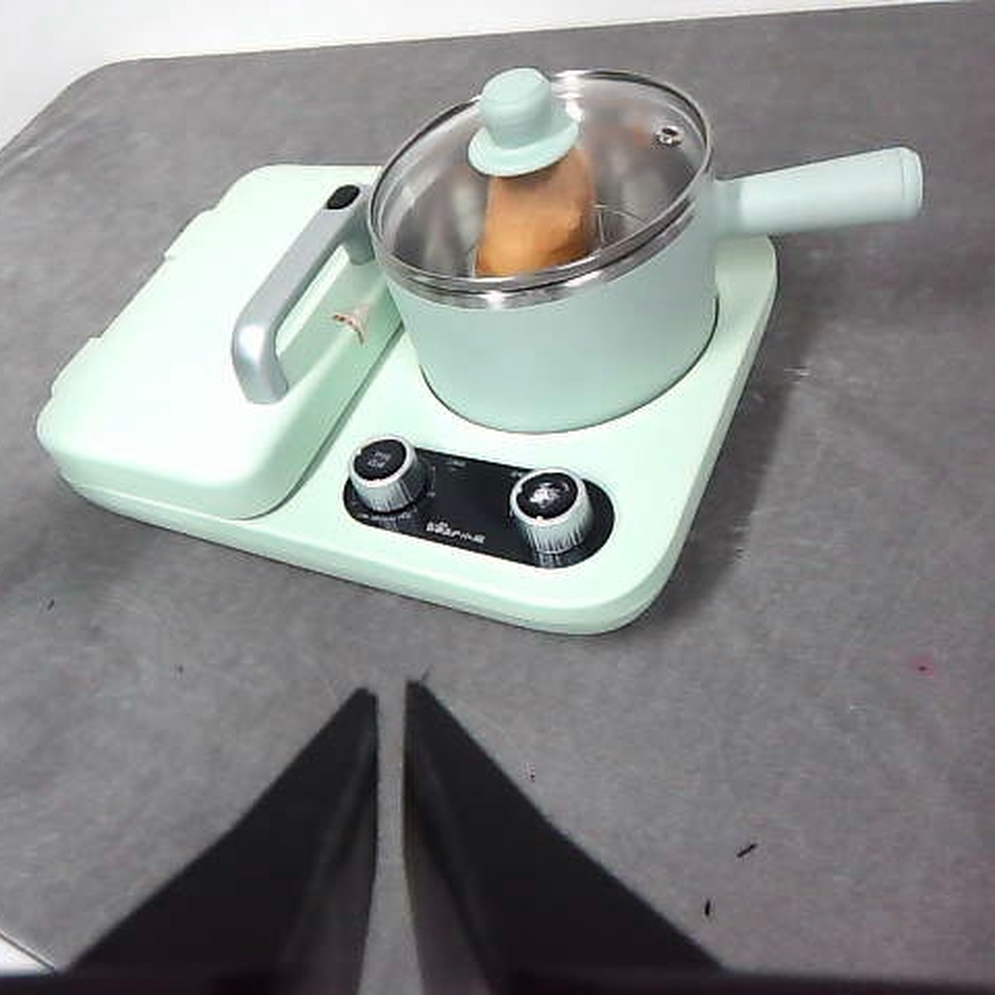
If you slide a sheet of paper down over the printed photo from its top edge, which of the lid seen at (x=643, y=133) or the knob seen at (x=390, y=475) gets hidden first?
the lid

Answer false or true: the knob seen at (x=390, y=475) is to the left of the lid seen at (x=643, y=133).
true

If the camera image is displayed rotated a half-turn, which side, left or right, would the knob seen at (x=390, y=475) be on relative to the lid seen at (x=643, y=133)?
right

